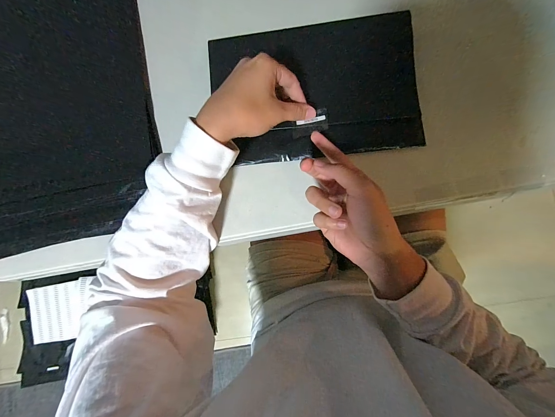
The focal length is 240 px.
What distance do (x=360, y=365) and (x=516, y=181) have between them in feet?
0.949

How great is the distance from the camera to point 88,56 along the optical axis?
532 millimetres

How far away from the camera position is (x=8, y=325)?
115.7 centimetres

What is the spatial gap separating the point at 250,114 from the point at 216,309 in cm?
99.1

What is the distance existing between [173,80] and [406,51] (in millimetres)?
337

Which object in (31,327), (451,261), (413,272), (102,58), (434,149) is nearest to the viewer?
(413,272)

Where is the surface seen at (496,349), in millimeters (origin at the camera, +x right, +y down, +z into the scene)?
(238, 153, 264)

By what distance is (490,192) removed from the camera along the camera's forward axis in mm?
298

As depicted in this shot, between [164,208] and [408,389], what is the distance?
30.0 cm

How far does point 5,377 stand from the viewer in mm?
1151

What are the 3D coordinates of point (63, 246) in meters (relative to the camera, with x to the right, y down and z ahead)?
(-0.312, 0.055, 0.354)

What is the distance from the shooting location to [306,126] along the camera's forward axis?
12.66 inches

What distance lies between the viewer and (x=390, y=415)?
21.5 centimetres

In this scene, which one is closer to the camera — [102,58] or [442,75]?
[442,75]

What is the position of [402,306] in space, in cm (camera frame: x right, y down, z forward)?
(13.8, 10.8, 26.9)

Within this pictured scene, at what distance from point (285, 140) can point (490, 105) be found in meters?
0.263

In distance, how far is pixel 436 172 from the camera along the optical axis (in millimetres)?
310

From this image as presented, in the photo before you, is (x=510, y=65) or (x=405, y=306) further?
(x=510, y=65)

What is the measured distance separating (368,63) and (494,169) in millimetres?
207

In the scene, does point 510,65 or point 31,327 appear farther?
point 31,327

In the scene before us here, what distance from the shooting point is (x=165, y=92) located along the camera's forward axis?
14.90 inches

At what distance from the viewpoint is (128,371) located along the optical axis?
229 millimetres

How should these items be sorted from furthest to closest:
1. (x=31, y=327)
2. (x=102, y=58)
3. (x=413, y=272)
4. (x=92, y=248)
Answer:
1. (x=31, y=327)
2. (x=102, y=58)
3. (x=92, y=248)
4. (x=413, y=272)
